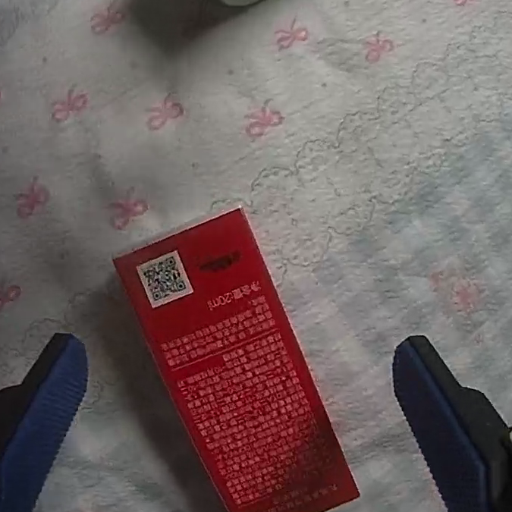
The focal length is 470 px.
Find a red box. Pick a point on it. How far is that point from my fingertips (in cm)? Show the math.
Where the fingertips would meet: pixel (241, 349), depth ≈ 12.9 cm
Red box: pixel (233, 373), depth ≈ 13.3 cm
Forward = object depth - fingertip depth = 13.3 - 12.9 = 0.4 cm
Right of the fingertips ≈ -0.3 cm
Down from the fingertips ≈ 0.8 cm
Distance = √(forward² + right² + down²) = √(0.4² + (-0.3)² + 0.8²) = 0.9 cm
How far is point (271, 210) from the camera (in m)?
0.176
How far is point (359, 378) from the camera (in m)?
0.173
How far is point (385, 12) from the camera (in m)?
0.183
